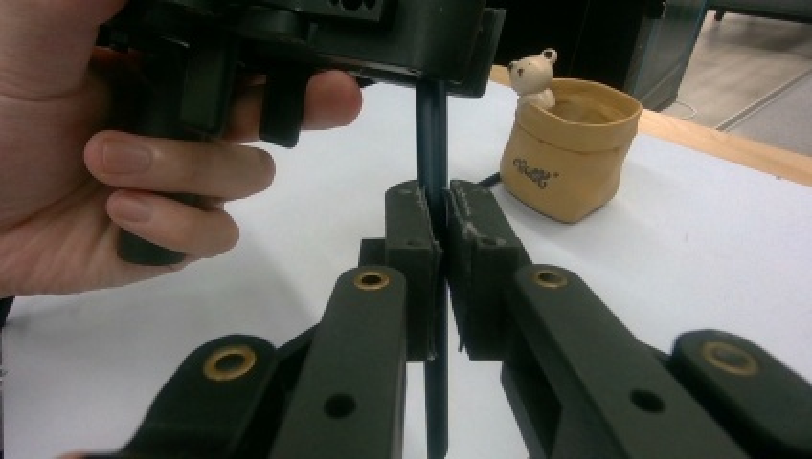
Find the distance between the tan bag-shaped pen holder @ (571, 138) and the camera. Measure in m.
About 0.255 metres
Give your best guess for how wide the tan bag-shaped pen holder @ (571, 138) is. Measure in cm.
About 7.4 centimetres
